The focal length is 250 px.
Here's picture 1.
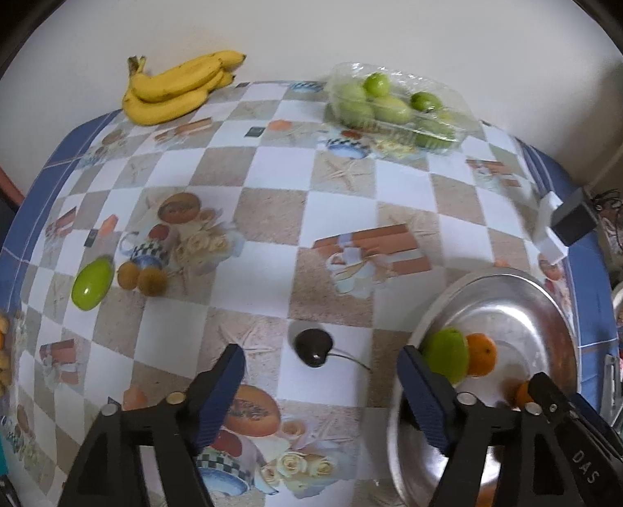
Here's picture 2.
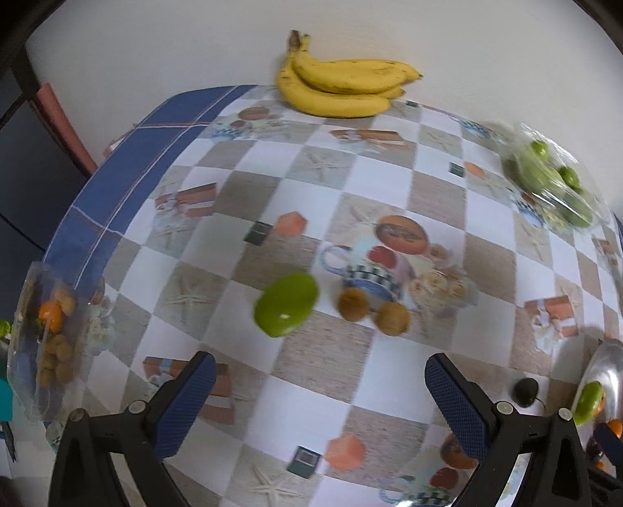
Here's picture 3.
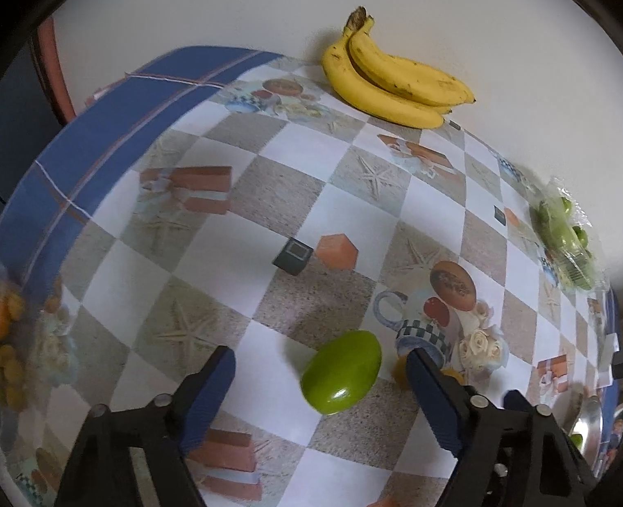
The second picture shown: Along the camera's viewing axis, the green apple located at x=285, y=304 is 169 millimetres out.
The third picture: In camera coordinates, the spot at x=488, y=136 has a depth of 301 millimetres.
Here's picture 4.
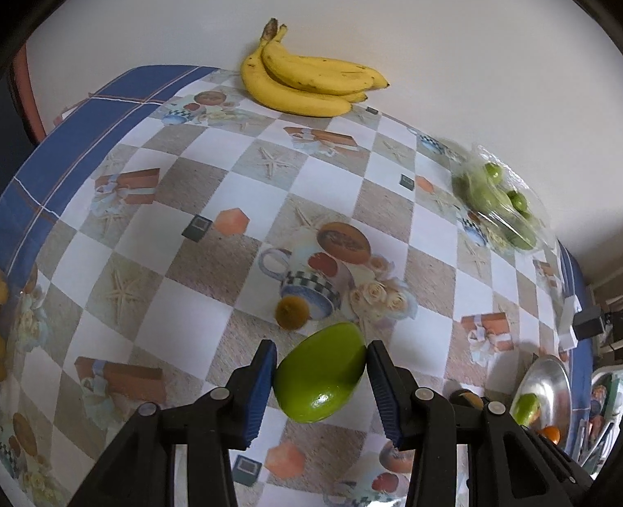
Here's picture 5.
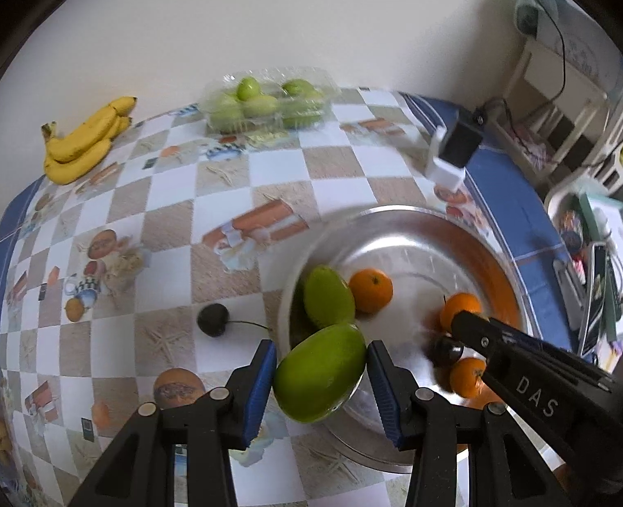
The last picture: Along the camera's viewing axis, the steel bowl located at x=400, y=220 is 230 millimetres out.
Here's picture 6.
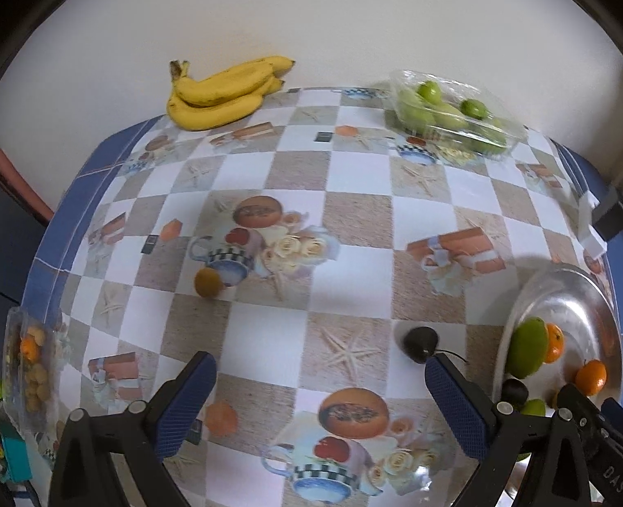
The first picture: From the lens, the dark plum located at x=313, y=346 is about 161 millimetres away.
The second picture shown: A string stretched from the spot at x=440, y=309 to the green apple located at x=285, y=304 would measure 129 millimetres.
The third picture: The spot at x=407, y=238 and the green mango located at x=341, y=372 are 124 millimetres apart.
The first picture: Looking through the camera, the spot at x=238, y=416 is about 152 millimetres away.
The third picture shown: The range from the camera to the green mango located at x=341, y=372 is 116 millimetres.
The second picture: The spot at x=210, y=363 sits 95 millimetres from the camera.
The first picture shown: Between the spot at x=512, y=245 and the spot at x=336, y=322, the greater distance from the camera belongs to the spot at x=512, y=245.
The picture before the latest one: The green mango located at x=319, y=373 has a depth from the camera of 96 millimetres.
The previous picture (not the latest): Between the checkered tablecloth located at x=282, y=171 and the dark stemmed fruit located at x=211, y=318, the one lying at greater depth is the checkered tablecloth.
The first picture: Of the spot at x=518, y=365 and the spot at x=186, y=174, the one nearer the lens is the spot at x=518, y=365.
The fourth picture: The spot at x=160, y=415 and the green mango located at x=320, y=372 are 67 millimetres apart.
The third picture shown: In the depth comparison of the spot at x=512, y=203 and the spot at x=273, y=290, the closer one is the spot at x=273, y=290.
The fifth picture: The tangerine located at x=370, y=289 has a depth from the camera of 188 millimetres.
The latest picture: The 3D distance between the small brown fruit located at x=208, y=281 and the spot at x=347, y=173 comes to 175 millimetres.
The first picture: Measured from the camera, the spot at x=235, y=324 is 184 millimetres away.
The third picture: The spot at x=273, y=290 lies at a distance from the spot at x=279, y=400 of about 71 millimetres.
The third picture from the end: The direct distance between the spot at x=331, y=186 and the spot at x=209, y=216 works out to 127 millimetres.
